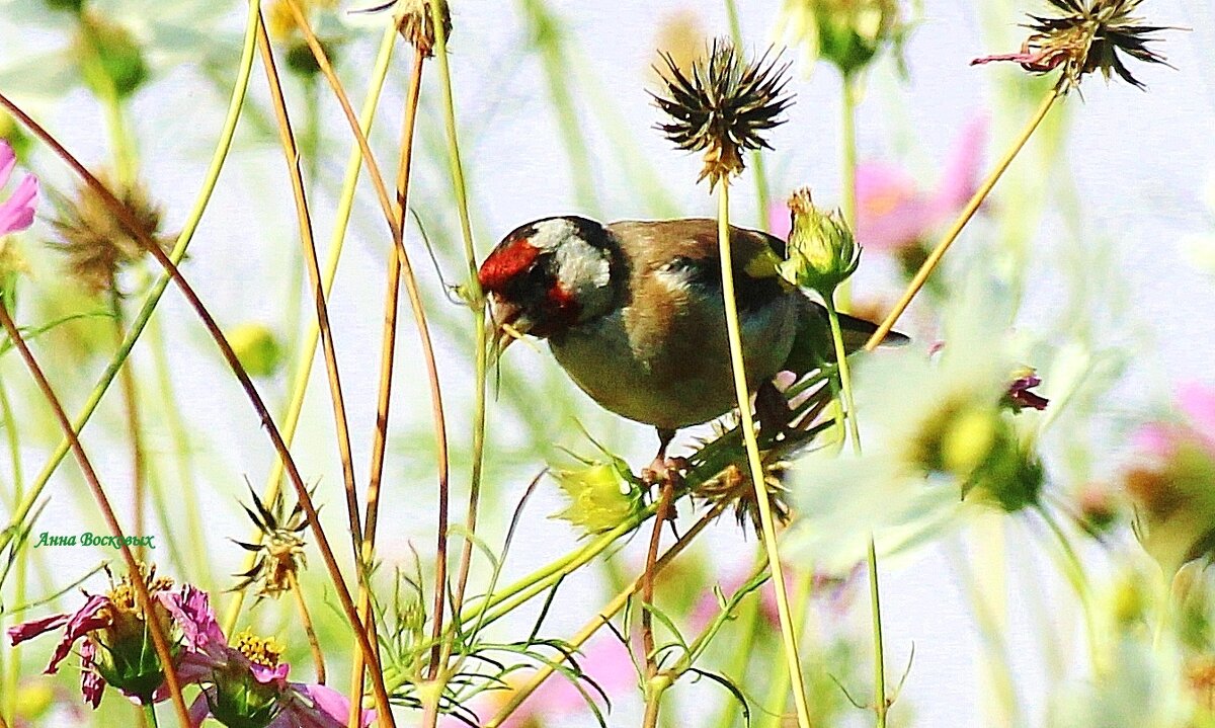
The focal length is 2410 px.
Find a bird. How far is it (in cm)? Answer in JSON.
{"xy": [656, 314], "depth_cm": 63.4}
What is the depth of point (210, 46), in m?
0.446
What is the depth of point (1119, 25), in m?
0.361
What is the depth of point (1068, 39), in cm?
36.1
